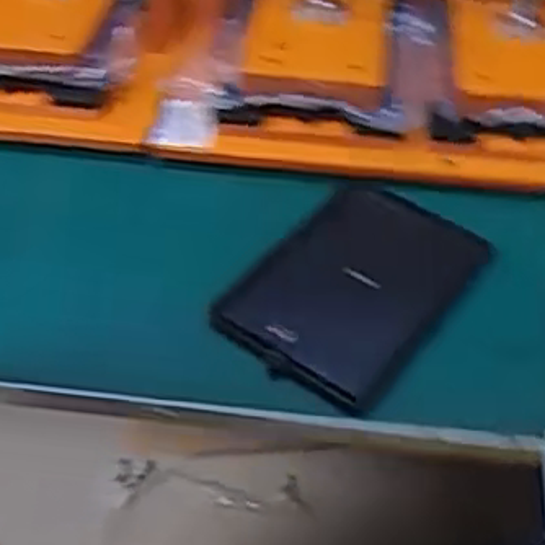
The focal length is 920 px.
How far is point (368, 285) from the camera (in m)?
0.591
